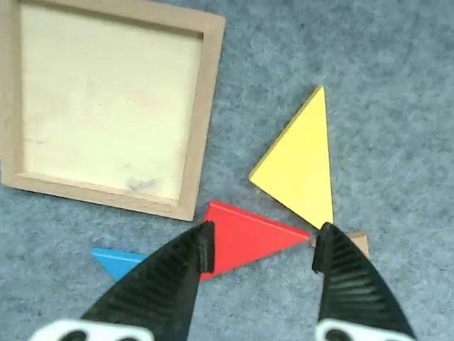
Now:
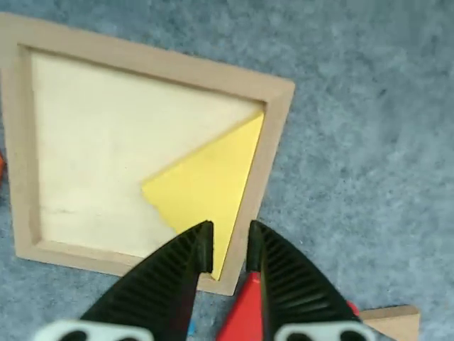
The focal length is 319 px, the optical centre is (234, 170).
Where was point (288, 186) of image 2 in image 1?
[234, 114]
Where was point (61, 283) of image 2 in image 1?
[42, 216]
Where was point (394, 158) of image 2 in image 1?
[319, 85]
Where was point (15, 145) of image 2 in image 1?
[6, 80]
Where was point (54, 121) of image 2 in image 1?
[38, 60]
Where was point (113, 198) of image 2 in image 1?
[87, 129]
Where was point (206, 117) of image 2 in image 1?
[160, 51]
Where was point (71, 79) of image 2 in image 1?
[52, 23]
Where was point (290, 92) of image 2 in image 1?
[224, 24]
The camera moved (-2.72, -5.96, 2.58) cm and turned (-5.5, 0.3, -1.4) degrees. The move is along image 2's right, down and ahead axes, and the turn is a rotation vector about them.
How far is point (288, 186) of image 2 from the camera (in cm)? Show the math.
Match in image 1: (234, 114)
Lens distortion: small
With the camera's turn undone = (234, 114) rotated by (5.5, -0.3, 1.4) degrees = (234, 82)
Disparity in y = 82 − 186 = -104 px
Pixels from centre = 82 − 170 = -88 px
Depth = (focal length × move down − pixels from centre × move ahead) ÷ disparity = (319 × (-5.96) − (-88) × 2.58) ÷ (-104) = (-1901.24 − (-227.04)) ÷ (-104) = -1674.2 ÷ (-104) = 16.1 cm
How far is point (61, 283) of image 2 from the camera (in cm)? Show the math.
Match in image 1: (42, 216)
Lens distortion: small
With the camera's turn undone = (42, 216) rotated by (5.5, -0.3, 1.4) degrees = (41, 180)
Disparity in y = 180 − 283 = -103 px
Pixels from centre = 180 − 170 = 10 px
Depth = (focal length × move down − pixels from centre × move ahead) ÷ disparity = (319 × (-5.96) − 10 × 2.58) ÷ (-103) = (-1901.24 − 25.8) ÷ (-103) = -1927.04 ÷ (-103) = 18.7 cm
